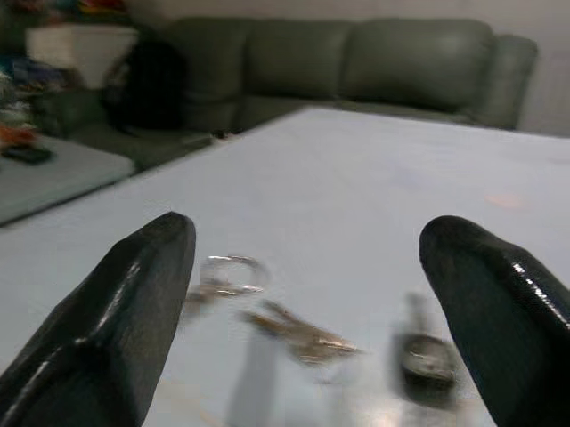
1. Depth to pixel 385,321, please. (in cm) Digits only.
22.2
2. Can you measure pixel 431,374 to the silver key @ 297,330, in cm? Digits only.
7.5
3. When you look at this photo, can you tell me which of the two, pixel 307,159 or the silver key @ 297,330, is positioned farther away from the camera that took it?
pixel 307,159
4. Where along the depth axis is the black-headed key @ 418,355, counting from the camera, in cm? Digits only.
19.9
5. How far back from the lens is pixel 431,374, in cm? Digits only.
18.8
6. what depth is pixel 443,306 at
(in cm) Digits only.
9.2
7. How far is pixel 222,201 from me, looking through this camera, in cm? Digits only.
37.5
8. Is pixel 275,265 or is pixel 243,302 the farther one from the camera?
pixel 275,265
